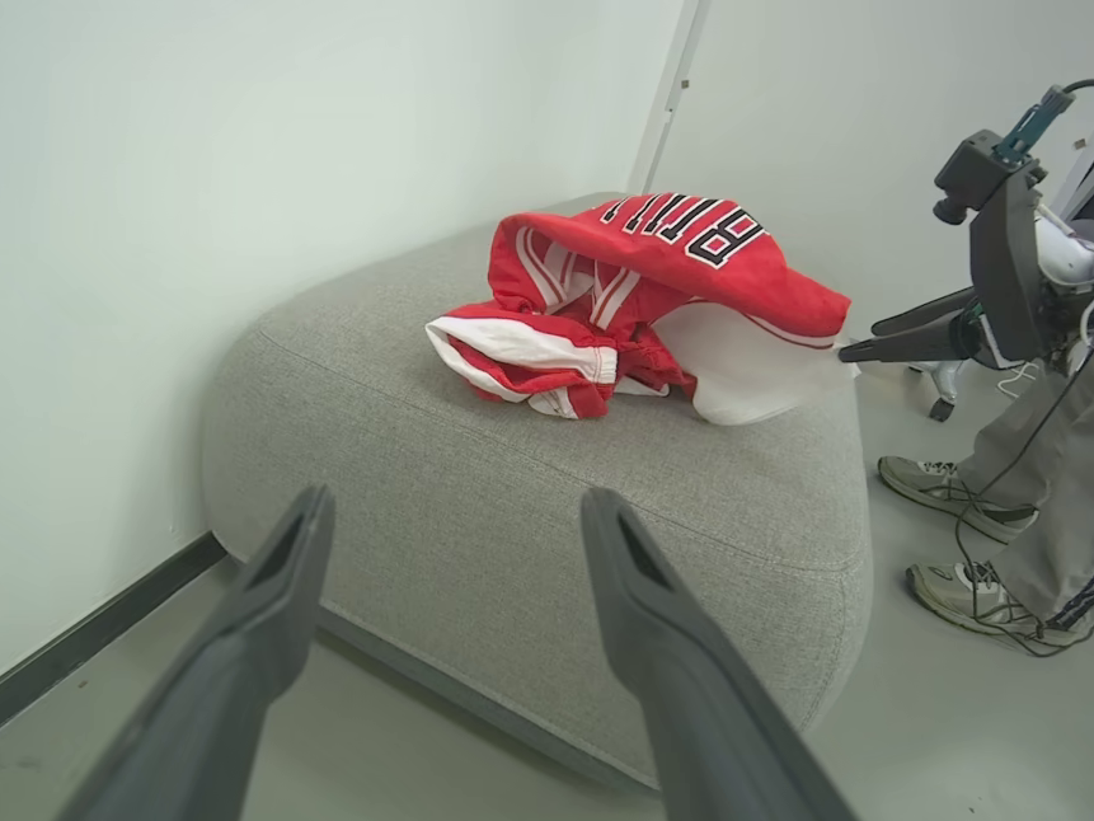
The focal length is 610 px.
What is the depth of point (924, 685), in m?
0.798
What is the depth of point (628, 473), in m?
0.445
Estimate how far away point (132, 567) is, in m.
0.614
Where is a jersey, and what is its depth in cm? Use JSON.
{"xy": [699, 256], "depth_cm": 39.4}
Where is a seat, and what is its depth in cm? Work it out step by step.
Position in the image: (531, 545)
Edge pixels: (222, 356), (860, 644)
Span in pixels = sqrt((860 - 222)^2 + (644 - 356)^2) = 700 px
Real span: about 55.5 cm
Distance from the camera = focal length * real span / span in pixels = 610 * 55.5 / 700 = 48.4 cm
